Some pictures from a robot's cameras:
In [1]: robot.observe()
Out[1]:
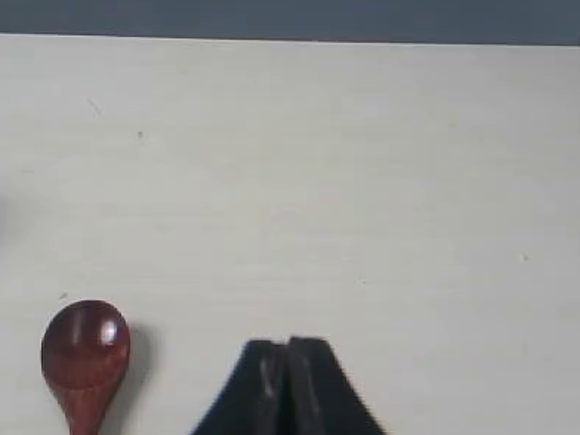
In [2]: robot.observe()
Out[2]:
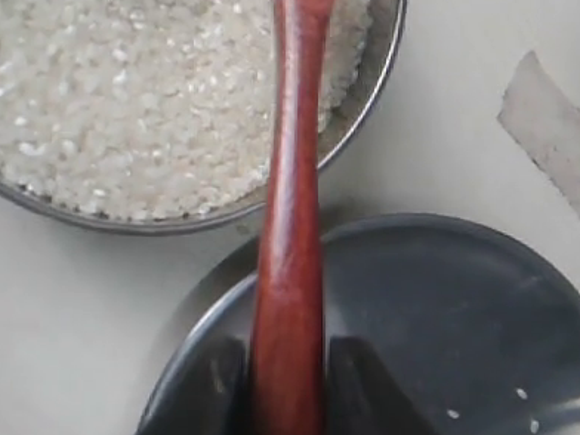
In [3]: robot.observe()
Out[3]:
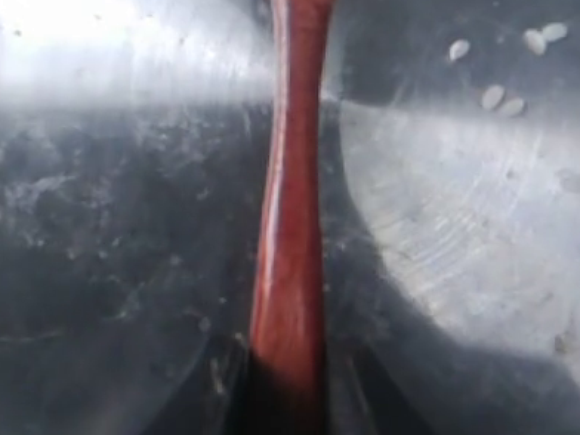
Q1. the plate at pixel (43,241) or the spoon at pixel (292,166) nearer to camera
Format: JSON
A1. {"value": "spoon"}

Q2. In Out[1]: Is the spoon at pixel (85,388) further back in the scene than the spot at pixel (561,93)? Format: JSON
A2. {"value": false}

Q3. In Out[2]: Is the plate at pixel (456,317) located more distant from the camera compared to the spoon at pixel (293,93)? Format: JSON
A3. {"value": true}

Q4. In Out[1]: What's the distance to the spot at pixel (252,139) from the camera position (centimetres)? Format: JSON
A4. {"value_cm": 52}

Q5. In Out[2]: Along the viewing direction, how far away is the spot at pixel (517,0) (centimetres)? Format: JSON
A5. {"value_cm": 28}

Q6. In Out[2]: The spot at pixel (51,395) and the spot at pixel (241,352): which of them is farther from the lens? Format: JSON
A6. {"value": "spot at pixel (51,395)"}

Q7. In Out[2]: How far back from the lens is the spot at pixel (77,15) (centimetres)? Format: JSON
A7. {"value_cm": 19}

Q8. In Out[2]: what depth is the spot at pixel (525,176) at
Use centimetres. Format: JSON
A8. {"value_cm": 29}

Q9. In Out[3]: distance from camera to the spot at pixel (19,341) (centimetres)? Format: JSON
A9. {"value_cm": 14}

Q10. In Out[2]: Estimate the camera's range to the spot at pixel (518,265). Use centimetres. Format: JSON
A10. {"value_cm": 28}

